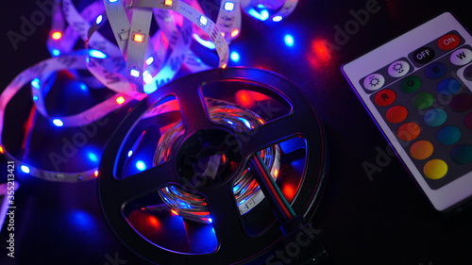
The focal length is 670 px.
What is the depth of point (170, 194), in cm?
28.4
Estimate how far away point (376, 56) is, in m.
0.292
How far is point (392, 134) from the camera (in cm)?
27.4
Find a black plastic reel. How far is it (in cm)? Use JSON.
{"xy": [223, 189], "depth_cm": 27.3}
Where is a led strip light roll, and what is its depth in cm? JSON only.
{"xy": [241, 182], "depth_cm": 28.0}
